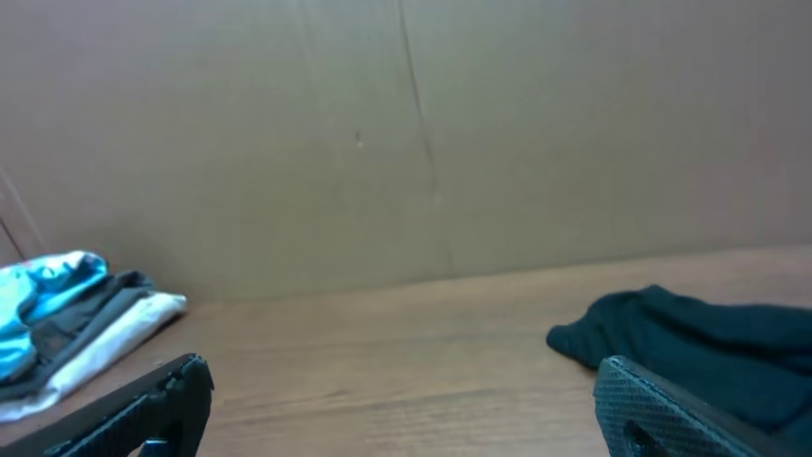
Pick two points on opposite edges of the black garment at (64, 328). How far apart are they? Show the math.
Real span: about 6.4 cm
Edge pixels: (52, 314), (83, 349)
Span in pixels = sqrt((83 - 52)^2 + (349 - 314)^2) = 47 px
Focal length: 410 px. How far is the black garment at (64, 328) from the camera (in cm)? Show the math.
Depth = focal length * real span / span in pixels = 410 * 6.4 / 47 = 55.8 cm
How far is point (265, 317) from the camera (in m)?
0.674
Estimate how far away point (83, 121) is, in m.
0.702
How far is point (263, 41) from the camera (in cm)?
59.5
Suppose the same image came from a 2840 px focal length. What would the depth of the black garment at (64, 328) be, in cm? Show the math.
Depth = focal length * real span / span in pixels = 2840 * 6.4 / 47 = 386.7 cm
